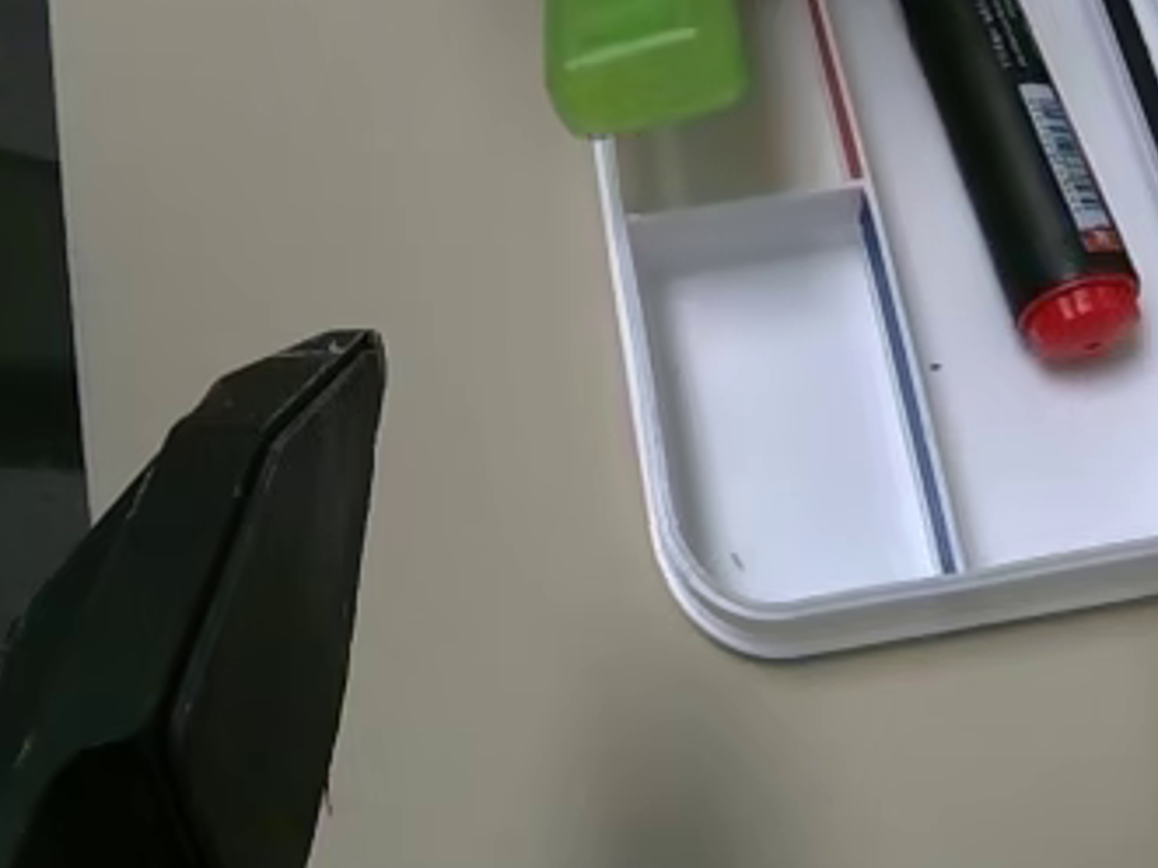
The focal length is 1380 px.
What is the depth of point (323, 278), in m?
0.22
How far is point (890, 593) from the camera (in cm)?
17.7
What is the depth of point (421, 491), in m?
0.20
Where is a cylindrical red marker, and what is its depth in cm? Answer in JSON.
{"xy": [1040, 211], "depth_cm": 19.8}
